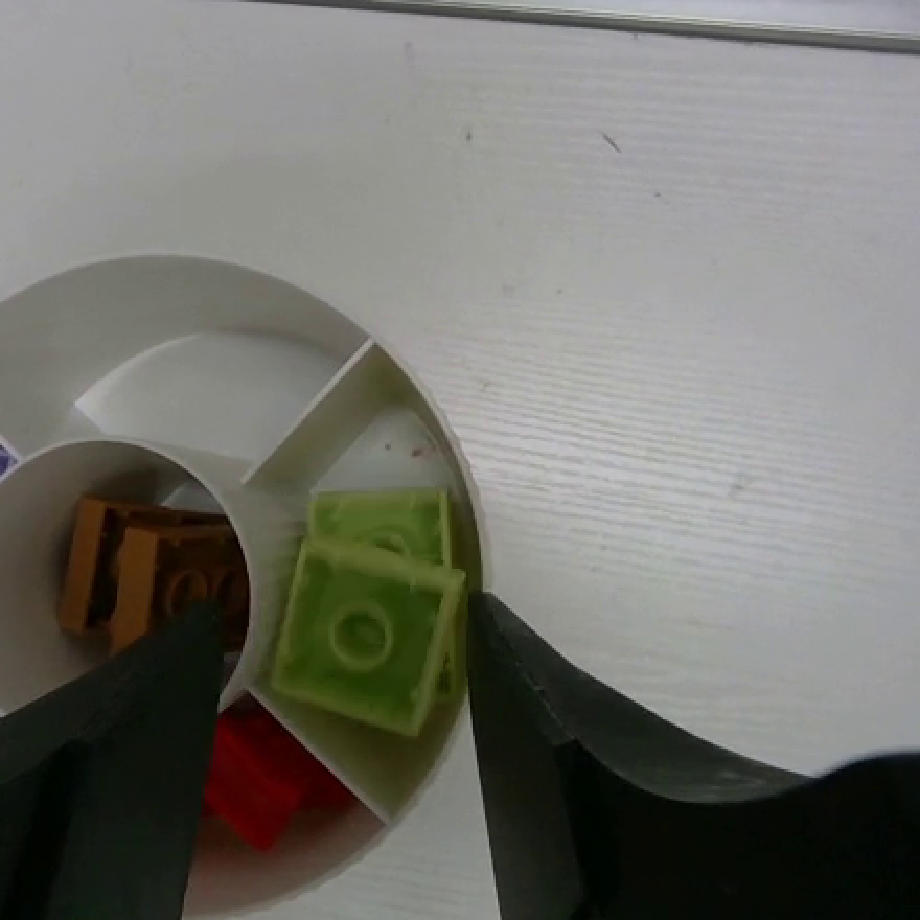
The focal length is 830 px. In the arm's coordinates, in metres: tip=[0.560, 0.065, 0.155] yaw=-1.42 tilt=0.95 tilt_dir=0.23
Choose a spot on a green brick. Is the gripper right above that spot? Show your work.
Green brick: pixel (371, 617)
Where the gripper would land: (358, 608)
Gap right in the picture ≈ 0.003 m
Gap up in the picture ≈ -0.002 m
Picture right, in the arm's axes = (cos(yaw), sin(yaw)) = (cos(-1.42), sin(-1.42)) = (0.150, -0.989)
Picture up, in the arm's axes = (-sin(yaw), cos(yaw)) = (0.989, 0.150)
Move = gap right × picture right + gap up × picture up = 0.003 × (0.150, -0.989) + (-0.002) × (0.989, 0.150) = (-0.002, -0.003) m
Goal = tip + move = (0.560, 0.065) + (-0.002, -0.003) = (0.558, 0.062) m
Length of the move = √((-0.002)² + (-0.003)²) = 0.004 m
Lined up (within 0.02 m)? 0.004 < 0.02, so yes
